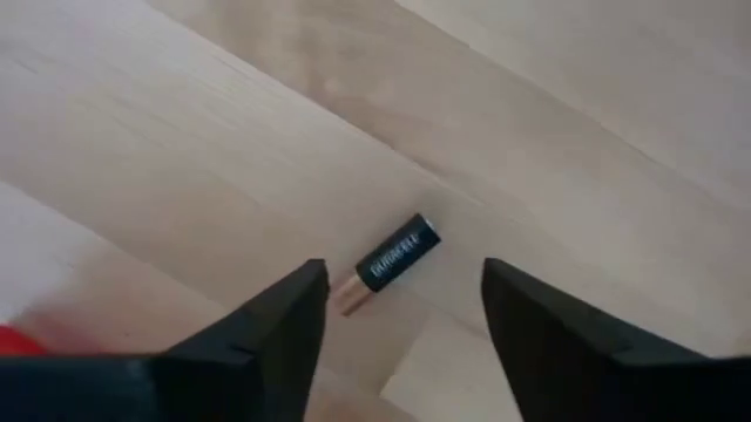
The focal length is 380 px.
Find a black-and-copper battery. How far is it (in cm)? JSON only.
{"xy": [413, 239], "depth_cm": 14.6}
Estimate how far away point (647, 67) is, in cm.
14.3
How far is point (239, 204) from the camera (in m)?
0.156
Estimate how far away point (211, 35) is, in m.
0.149
